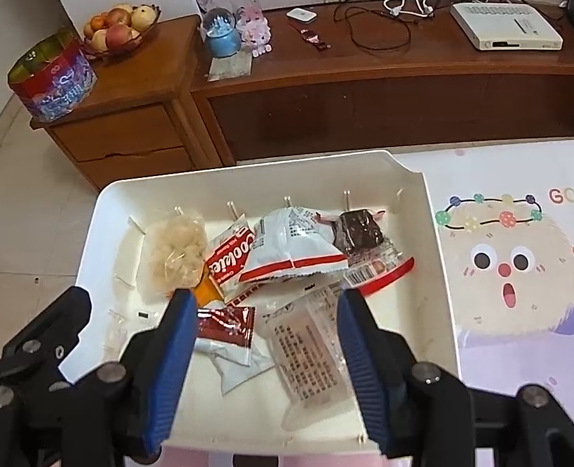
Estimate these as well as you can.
Operator: In this picture, how far from the camera is the spot at (417, 307)? (in cm) Just the number.
Robot: 33.0
Operator: Which is nearer to the camera, would you say: the spot at (527, 183) or the spot at (518, 17)?
Robot: spot at (527, 183)
Operator: Which has the lower depth value, the spot at (281, 184) or the spot at (368, 26)?
Robot: spot at (281, 184)
Operator: The spot at (560, 377): more than 16 centimeters from the lens or not?
Robot: Yes
Operator: What's the distance from my viewpoint to the spot at (541, 301)? (in cm) Just the number.
Robot: 31.3
Operator: If you measured straight from the spot at (527, 183) to the spot at (541, 301) with a ruler, what would you get? (in cm) Just the number.
Robot: 14.0
Operator: Now find how far the spot at (560, 377) is from the spot at (518, 17). (in cm) Just the number.
Robot: 113.3
